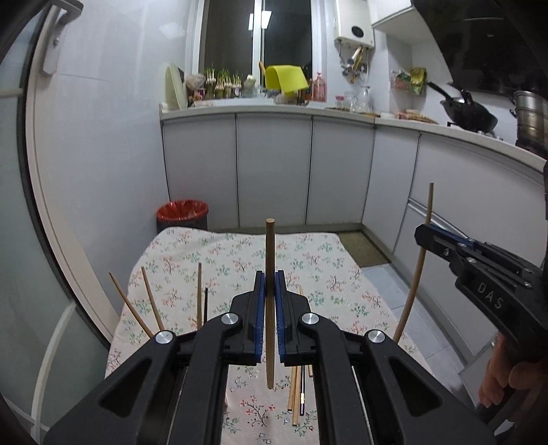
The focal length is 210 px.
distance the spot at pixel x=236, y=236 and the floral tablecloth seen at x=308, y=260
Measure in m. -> They're about 0.247 meters apart.
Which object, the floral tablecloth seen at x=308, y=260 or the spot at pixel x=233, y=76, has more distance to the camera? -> The spot at pixel x=233, y=76 is farther.
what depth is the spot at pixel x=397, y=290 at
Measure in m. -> The depth is 0.868 meters.
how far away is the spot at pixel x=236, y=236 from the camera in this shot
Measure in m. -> The camera is 0.684 meters from the spot at pixel x=236, y=236.
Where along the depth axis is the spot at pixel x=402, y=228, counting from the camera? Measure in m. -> It's roughly 0.917 meters from the lens.
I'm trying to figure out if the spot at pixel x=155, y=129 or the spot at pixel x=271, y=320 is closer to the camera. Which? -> The spot at pixel x=271, y=320, it seems.
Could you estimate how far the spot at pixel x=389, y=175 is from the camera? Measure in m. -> It's roughly 0.981 meters from the lens.
